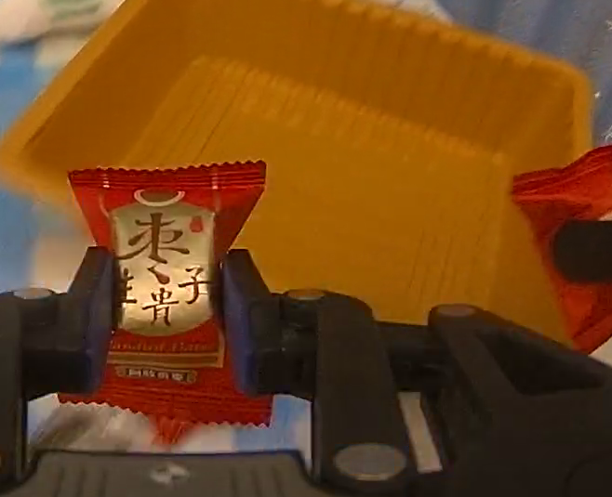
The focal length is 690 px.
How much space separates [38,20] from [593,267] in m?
0.364

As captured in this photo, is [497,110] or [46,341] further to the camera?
[497,110]

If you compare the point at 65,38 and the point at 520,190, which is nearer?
the point at 520,190

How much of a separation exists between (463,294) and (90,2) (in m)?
0.292

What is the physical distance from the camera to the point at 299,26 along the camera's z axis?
411 mm

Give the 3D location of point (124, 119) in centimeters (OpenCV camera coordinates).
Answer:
(-10.0, -7.1, 37.0)

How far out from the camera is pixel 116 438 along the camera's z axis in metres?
0.272

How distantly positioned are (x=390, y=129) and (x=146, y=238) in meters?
0.303

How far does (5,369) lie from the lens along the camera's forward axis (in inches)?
3.08

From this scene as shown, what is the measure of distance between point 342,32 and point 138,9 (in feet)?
0.410

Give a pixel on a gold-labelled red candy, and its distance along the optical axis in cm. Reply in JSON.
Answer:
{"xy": [166, 242], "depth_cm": 14.9}

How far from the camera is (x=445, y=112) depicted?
42.4 centimetres

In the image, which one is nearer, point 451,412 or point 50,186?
point 451,412

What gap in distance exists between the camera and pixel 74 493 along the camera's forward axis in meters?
0.060

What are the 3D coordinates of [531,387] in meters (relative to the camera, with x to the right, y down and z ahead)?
(0.031, 0.020, 0.090)

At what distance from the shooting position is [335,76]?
42.6 centimetres

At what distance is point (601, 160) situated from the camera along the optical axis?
0.726ft

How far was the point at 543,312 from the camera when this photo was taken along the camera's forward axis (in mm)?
312
